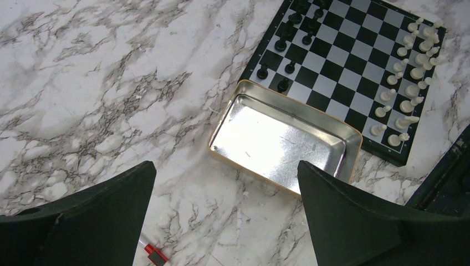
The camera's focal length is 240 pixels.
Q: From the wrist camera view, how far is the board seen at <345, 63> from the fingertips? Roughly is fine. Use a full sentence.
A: Right now, the board is 34 centimeters from the gripper tips.
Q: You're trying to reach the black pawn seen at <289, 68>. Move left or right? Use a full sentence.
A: Horizontally, the black pawn seen at <289, 68> is offset from the gripper to the right.
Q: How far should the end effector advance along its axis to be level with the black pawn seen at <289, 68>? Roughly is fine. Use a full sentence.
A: Along where the gripper points, the separation between its tips and the black pawn seen at <289, 68> is 24 centimeters.
